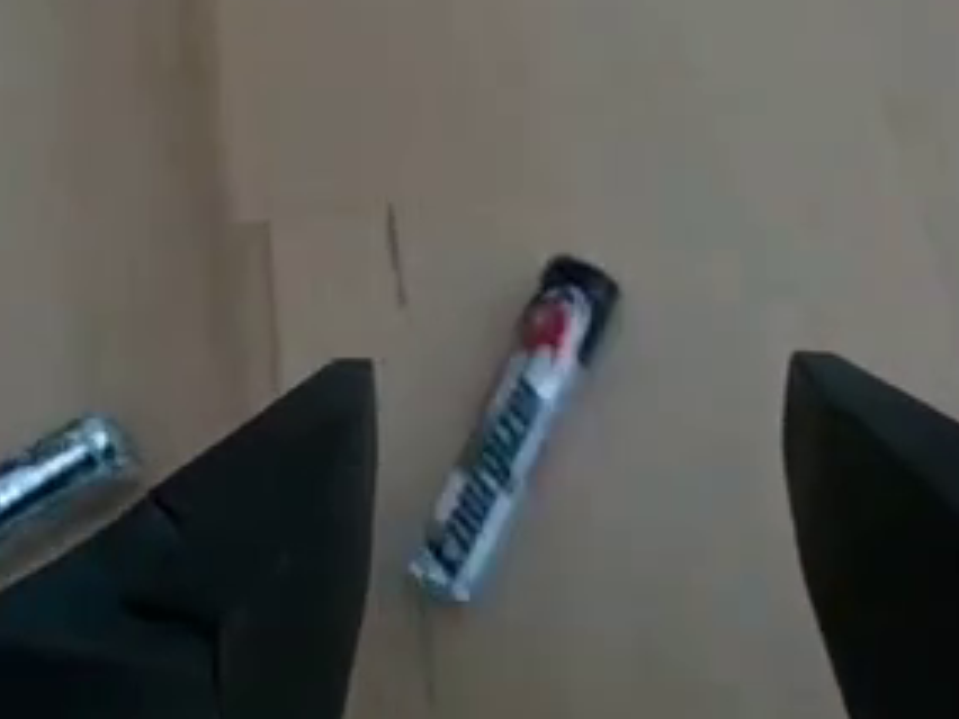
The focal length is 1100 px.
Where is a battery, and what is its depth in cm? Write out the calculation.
Pixel: (565, 315)
Edge pixels: (432, 596), (592, 265)
Span in pixels = sqrt((592 - 432)^2 + (596 - 265)^2) = 368 px
Real span: about 4.3 cm
Depth = focal length * real span / span in pixels = 1100 * 4.3 / 368 = 12.9 cm
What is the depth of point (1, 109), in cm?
14.8
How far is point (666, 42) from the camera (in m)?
0.158
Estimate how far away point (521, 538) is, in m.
0.128
